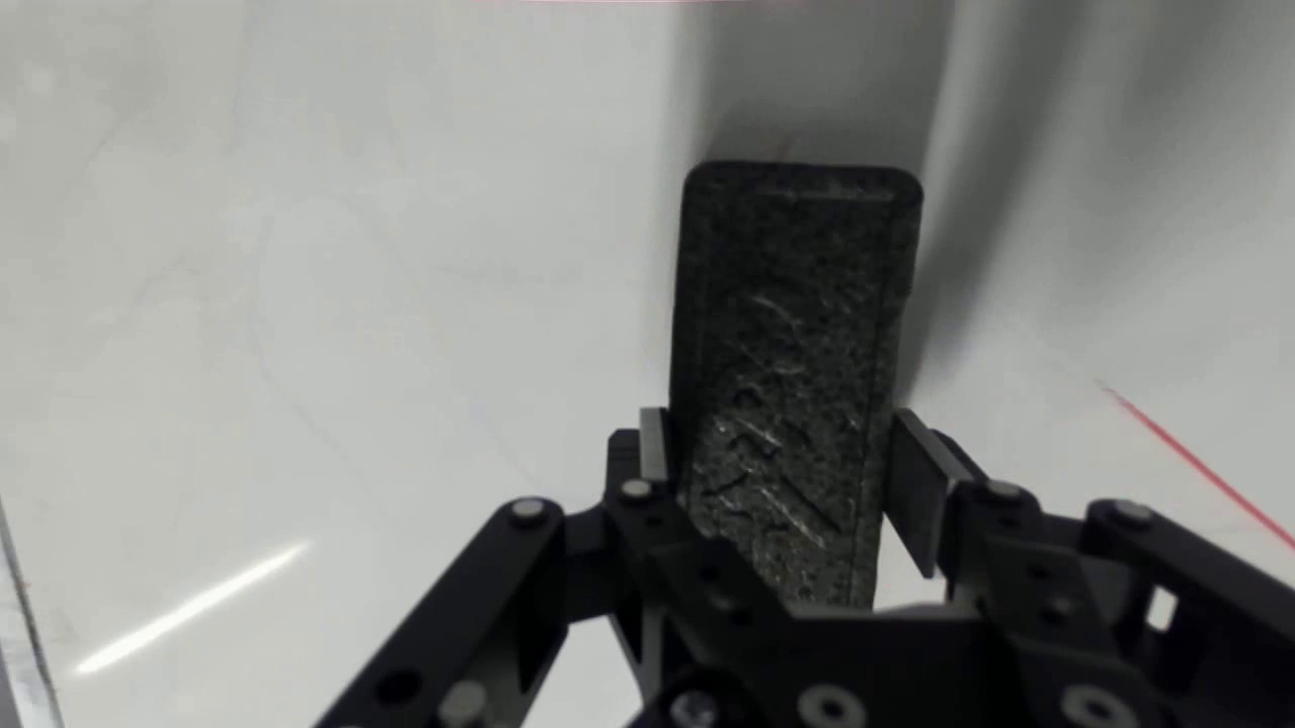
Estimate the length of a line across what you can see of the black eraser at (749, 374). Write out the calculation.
Physical size ≈ 4.9 cm
Endpoints: (671, 365), (891, 391)
Size in pixels = √((891 - 671)² + (391 - 365)²) = 222 px
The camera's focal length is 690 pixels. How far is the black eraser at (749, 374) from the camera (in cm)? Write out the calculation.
Distance from the camera = focal length × physical size / size in pixels = 690 × 4.9 / 222 = 15.2 cm
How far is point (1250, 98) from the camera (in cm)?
16.0
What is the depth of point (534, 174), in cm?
19.9
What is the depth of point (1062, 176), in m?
0.173
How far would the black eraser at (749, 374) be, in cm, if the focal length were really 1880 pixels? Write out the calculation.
Distance from the camera = focal length × physical size / size in pixels = 1880 × 4.9 / 222 = 41.5 cm
